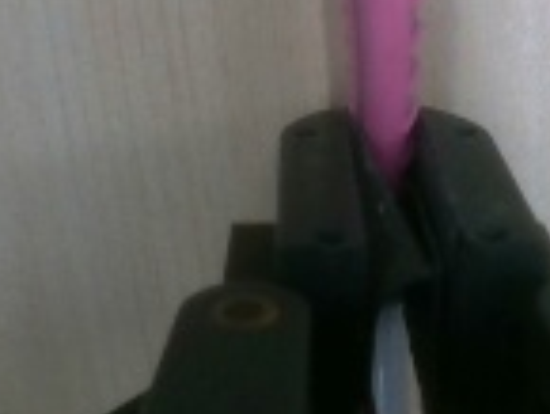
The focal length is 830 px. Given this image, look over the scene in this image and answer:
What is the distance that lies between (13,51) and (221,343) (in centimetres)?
5.9

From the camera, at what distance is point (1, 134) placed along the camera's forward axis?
109 millimetres

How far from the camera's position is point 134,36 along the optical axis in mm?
104

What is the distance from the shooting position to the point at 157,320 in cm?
11.9

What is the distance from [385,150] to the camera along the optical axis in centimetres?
9.0

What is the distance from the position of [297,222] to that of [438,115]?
31 mm

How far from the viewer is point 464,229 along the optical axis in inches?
2.81

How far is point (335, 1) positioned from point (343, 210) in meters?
0.038

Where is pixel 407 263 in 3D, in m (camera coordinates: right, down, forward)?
(0.012, 0.005, 0.074)

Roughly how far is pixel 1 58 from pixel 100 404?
0.170 ft

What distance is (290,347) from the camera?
6.4cm

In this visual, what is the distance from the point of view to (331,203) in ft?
0.241

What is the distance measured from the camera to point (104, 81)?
0.349 ft

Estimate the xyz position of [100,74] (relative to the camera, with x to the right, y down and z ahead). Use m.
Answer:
(-0.022, -0.017, 0.106)

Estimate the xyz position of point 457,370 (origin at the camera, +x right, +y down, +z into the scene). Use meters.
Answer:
(0.016, 0.014, 0.075)

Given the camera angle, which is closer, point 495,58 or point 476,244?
point 476,244

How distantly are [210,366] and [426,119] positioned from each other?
0.043 metres

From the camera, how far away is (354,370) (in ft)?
0.240
